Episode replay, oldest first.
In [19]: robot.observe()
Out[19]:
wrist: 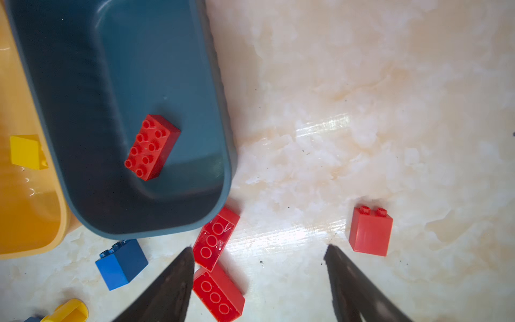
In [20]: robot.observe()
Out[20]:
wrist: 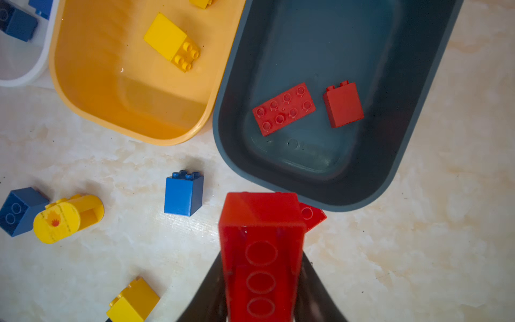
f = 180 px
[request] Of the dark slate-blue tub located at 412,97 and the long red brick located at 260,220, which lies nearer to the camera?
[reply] the long red brick
